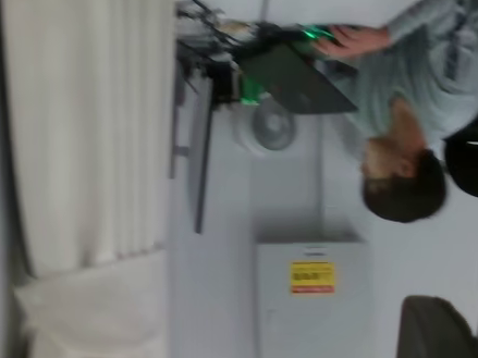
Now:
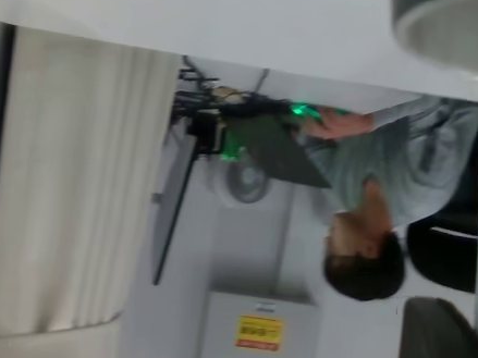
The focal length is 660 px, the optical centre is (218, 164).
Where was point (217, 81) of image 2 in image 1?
[221, 14]
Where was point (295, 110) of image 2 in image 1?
[307, 34]
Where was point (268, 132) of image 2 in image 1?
[284, 65]
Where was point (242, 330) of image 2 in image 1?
[294, 276]
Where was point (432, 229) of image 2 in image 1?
[470, 143]
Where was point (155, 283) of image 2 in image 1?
[197, 231]
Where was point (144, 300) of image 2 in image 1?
[192, 264]
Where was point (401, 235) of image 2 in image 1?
[437, 151]
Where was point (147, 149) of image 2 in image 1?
[157, 69]
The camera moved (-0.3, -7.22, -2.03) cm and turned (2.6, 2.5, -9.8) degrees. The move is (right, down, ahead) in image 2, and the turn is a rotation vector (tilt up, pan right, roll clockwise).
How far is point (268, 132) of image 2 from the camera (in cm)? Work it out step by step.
In image 1: (284, 65)
Lens distortion: small
With the camera's turn undone = (284, 65) rotated by (-2.6, -2.5, 9.8) degrees = (268, 106)
Parallax in y = 106 - 132 = -26 px
Pixels from centre = 106 - 164 = -58 px
Depth = (focal length · move down - pixels from centre · move ahead) / parallax = (660 · (-7.22) - (-58) · (-2.03)) / (-26) = (-4765.2 - 117.74) / (-26) = -4882.94 / (-26) = 187.8 cm
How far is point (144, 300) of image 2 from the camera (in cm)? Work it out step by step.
In image 1: (192, 264)
Lens distortion: small
With the camera's turn undone = (192, 264) rotated by (-2.6, -2.5, 9.8) degrees = (143, 287)
Parallax in y = 287 - 300 = -13 px
Pixels from centre = 287 - 164 = 123 px
Depth = (focal length · move down - pixels from centre · move ahead) / parallax = (660 · (-7.22) - 123 · (-2.03)) / (-13) = (-4765.2 - (-249.69)) / (-13) = -4515.51 / (-13) = 347.3 cm
